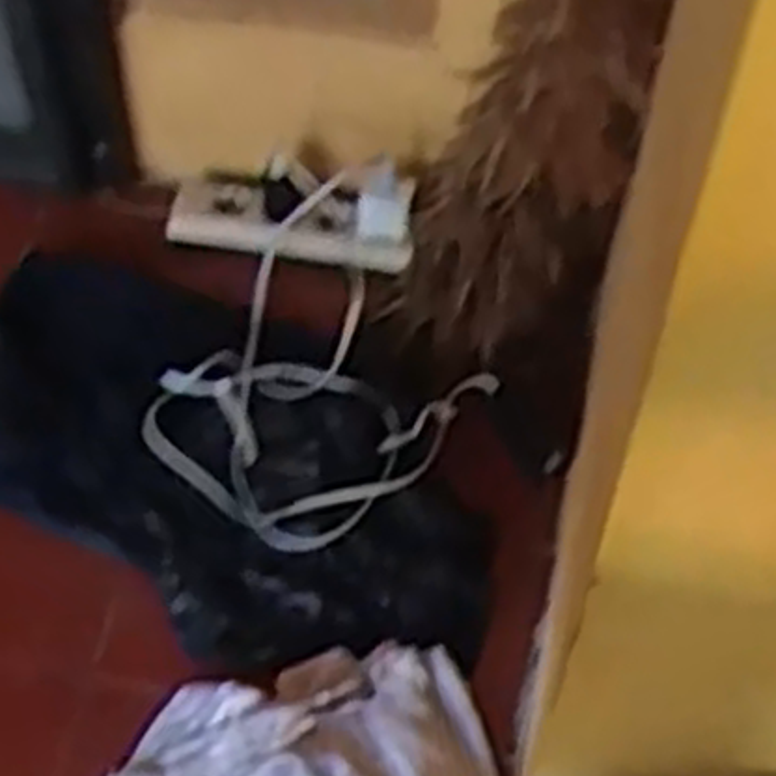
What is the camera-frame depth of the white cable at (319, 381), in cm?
133.2
